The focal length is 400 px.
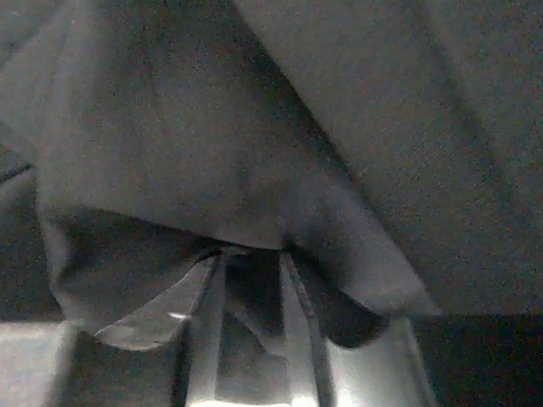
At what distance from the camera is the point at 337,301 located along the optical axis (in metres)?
0.09

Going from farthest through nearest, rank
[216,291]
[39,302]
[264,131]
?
[39,302] → [264,131] → [216,291]

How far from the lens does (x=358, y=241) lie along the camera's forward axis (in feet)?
0.42

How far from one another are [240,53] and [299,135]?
0.098ft

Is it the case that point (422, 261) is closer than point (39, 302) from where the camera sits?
Yes

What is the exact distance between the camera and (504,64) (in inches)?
3.99

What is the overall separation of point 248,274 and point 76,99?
0.08m

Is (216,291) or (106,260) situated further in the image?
(106,260)

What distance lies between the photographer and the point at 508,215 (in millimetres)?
114

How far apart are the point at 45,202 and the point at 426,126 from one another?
0.12 metres

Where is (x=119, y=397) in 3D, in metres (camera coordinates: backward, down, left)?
(-0.038, 0.019, 0.015)

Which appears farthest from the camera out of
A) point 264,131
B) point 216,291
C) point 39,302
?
point 39,302

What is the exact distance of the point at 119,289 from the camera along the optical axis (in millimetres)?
146

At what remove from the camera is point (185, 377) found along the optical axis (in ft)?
0.17

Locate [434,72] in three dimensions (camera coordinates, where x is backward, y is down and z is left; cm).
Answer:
(-10.5, -3.5, -4.3)

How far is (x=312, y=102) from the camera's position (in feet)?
0.37

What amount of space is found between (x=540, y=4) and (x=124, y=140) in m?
0.12

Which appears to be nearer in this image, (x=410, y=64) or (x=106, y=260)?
(x=410, y=64)

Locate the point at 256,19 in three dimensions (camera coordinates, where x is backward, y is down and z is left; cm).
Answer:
(-10.5, -4.9, 0.4)

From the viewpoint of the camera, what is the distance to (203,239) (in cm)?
13.8

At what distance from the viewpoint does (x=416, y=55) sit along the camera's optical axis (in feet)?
0.34

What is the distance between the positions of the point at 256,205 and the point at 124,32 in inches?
2.59
